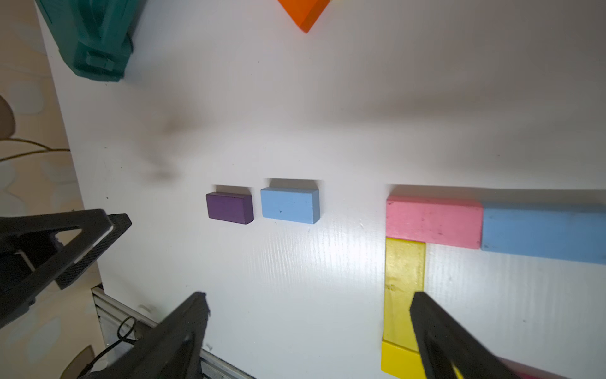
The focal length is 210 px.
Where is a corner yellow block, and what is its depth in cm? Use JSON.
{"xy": [405, 253], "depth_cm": 16.7}
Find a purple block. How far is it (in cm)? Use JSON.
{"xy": [230, 207], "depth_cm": 23.8}
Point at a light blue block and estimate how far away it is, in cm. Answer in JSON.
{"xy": [291, 204], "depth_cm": 20.4}
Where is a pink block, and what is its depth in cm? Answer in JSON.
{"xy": [445, 221], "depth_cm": 14.9}
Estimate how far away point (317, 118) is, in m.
0.19
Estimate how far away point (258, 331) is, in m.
0.27
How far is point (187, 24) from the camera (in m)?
0.24
